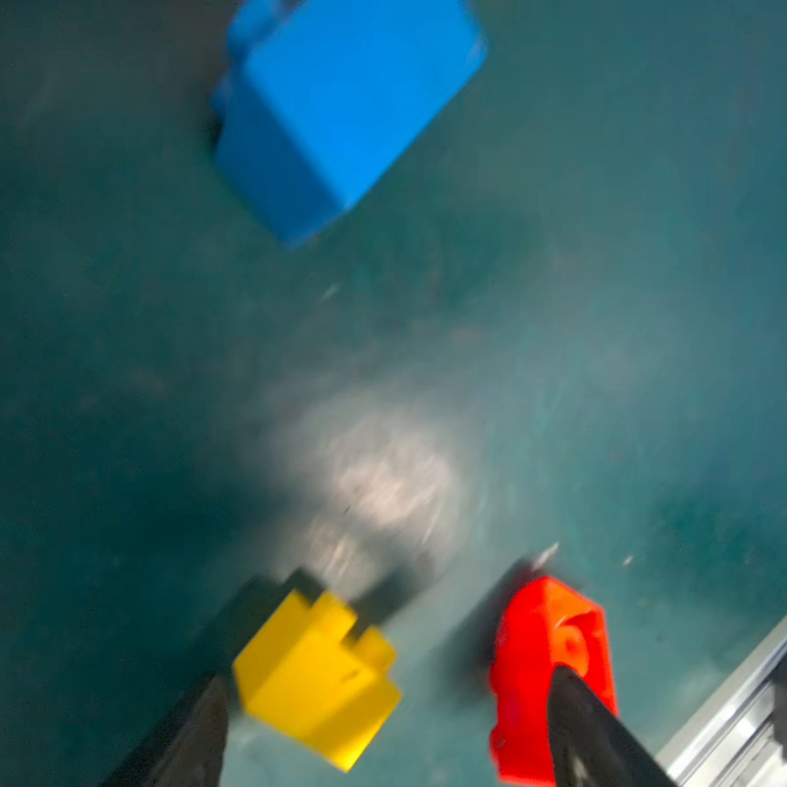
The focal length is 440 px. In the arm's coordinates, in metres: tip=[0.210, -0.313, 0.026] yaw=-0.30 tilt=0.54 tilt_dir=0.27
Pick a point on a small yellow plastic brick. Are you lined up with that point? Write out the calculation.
Small yellow plastic brick: pixel (316, 681)
Going straight down, the gripper lands at: (376, 670)
Error right in the picture ≈ -0.013 m
Error up in the picture ≈ 0.002 m
Picture right, in the arm's axes = (cos(yaw), sin(yaw)) = (cos(-0.30), sin(-0.30)) = (0.955, -0.296)
Picture up, in the arm's axes = (-sin(yaw), cos(yaw)) = (0.296, 0.955)
Move = error right × picture right + error up × picture up = -0.013 × (0.955, -0.296) + 0.002 × (0.296, 0.955) = (-0.012, 0.006) m
Goal = tip + move = (0.210, -0.313) + (-0.012, 0.006) = (0.198, -0.307) m
Length of the move = √((-0.012)² + 0.006²) = 0.013 m
Lined up (within 0.02 m)? 0.013 < 0.02, so yes
